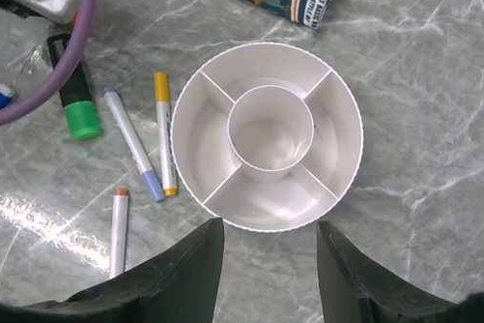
Operator: Is the white round organiser at (x=267, y=122) less than 60 centimeters from the gripper's fingertips?
[a] No [b] Yes
Robot: [b] Yes
Operator: remaining end effector advance to the green-capped marker at (x=79, y=109)?
[a] 14 centimeters [b] 20 centimeters
Robot: [b] 20 centimeters
Operator: Work out how far left or right the green-capped marker at (x=79, y=109) is from the claw.
[a] 19 centimeters to the left [b] 19 centimeters to the right
Robot: [a] 19 centimeters to the left
